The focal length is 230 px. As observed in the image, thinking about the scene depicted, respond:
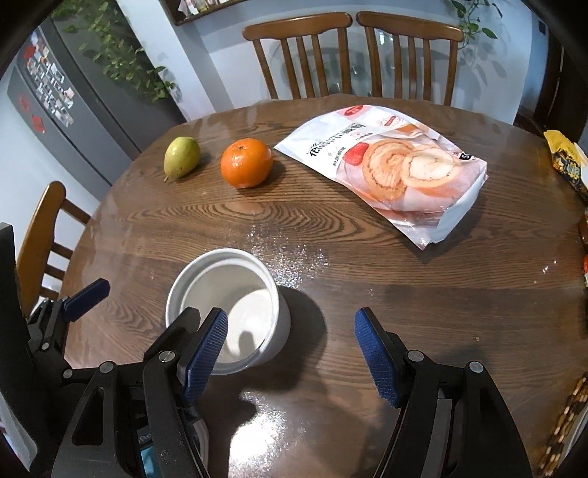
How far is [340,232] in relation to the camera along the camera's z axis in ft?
0.689

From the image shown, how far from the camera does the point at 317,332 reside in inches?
6.86

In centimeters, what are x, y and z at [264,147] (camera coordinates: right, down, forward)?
(-3.1, -11.5, 23.1)

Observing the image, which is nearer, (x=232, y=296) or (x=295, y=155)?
(x=232, y=296)

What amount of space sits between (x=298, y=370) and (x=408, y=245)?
145mm

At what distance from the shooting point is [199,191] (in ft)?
0.941

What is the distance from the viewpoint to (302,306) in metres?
0.187

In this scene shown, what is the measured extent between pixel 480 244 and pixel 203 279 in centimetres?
25.6

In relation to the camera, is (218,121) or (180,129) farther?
(180,129)

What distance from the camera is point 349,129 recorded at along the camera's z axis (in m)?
0.236

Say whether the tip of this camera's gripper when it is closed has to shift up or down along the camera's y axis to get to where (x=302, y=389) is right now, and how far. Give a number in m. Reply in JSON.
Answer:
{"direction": "down", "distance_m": 0.072}

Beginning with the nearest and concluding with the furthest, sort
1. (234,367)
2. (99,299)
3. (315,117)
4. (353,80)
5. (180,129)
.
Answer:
1. (234,367)
2. (99,299)
3. (315,117)
4. (180,129)
5. (353,80)

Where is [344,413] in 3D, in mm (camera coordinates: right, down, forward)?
(40, 125, 139)

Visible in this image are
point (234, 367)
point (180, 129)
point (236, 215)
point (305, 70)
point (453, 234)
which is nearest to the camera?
point (234, 367)

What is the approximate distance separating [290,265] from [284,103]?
1.047ft

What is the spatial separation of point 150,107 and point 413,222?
133.2 cm

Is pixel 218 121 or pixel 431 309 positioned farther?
pixel 218 121

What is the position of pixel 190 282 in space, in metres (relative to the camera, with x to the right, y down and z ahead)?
(-0.075, 0.023, 0.156)

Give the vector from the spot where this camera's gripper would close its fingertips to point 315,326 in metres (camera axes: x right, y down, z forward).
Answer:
(0.018, 0.024, 0.048)

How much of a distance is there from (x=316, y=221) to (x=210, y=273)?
113 mm

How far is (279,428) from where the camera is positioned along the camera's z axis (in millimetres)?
143

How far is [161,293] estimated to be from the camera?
22.6cm

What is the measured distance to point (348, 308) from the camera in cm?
17.7

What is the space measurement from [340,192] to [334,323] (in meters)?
0.134

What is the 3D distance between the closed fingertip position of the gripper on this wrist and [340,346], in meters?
0.064

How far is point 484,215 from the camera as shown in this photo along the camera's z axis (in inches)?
7.03

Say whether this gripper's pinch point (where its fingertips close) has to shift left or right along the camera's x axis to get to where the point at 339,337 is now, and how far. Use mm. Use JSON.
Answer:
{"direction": "right", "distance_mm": 36}
